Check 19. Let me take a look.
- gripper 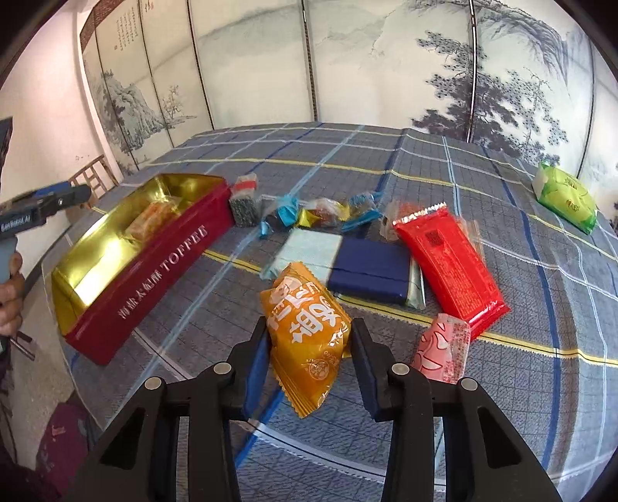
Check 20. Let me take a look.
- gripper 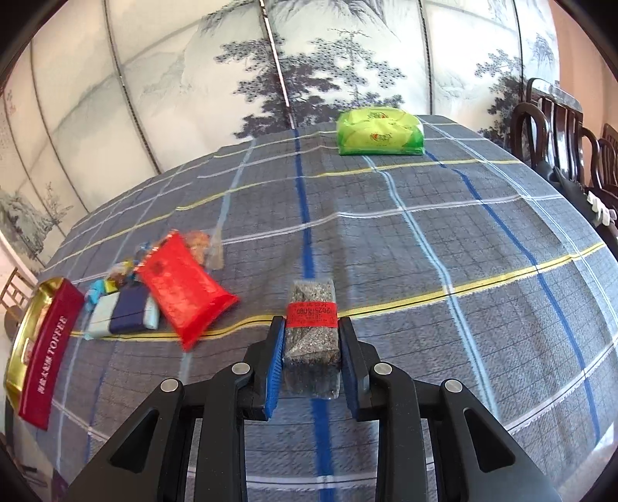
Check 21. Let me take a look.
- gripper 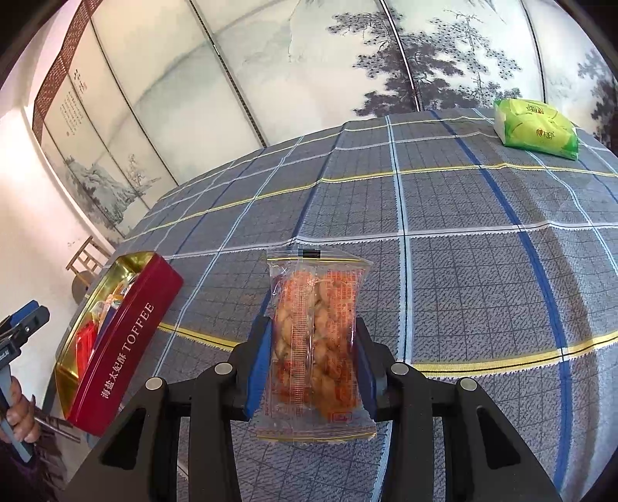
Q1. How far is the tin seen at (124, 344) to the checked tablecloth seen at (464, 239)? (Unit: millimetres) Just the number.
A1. 320

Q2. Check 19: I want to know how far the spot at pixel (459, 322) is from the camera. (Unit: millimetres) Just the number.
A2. 115

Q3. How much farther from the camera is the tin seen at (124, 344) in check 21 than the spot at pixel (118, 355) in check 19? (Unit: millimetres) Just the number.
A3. 28

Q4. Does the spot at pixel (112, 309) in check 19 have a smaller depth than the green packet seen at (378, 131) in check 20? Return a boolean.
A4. true

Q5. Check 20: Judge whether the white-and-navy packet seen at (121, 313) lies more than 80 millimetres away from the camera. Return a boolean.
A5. true

